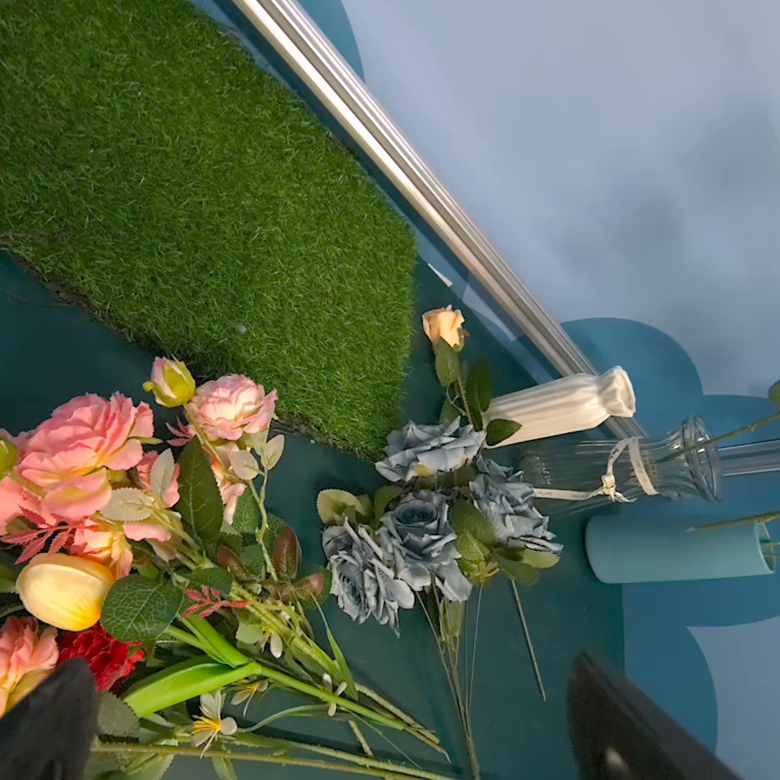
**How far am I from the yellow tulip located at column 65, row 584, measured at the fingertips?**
around 7.6 inches

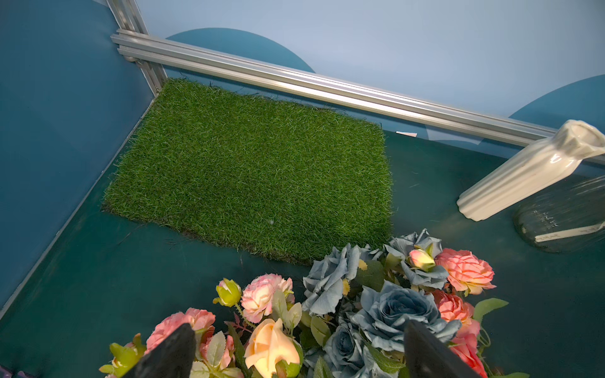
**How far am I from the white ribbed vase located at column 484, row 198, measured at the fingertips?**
around 16.3 inches

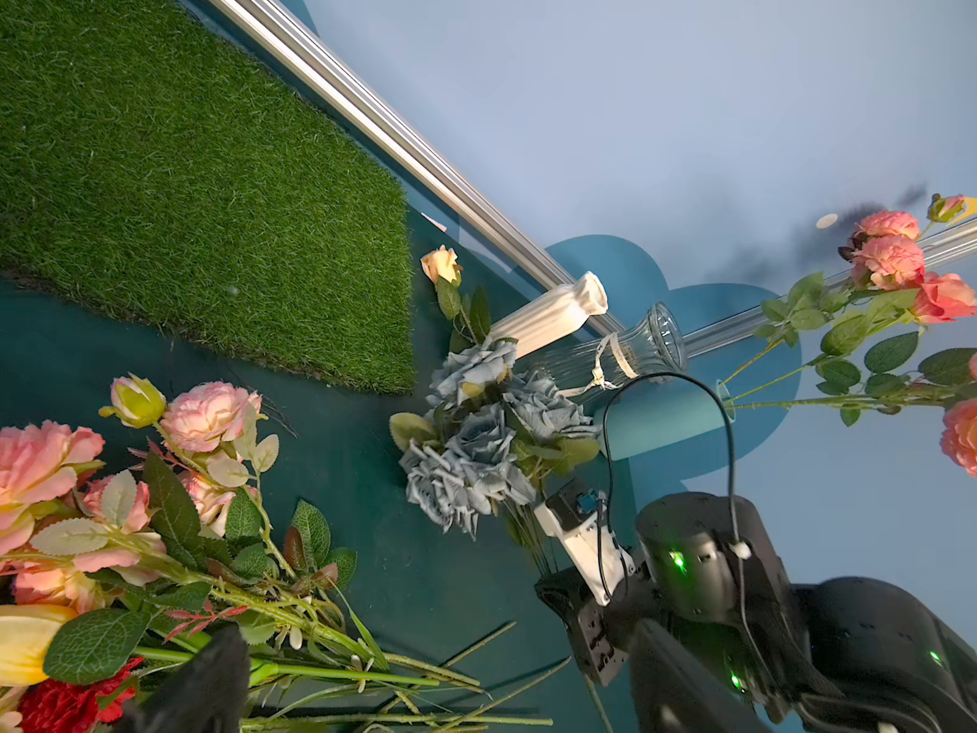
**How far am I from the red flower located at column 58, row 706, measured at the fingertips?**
around 9.0 inches

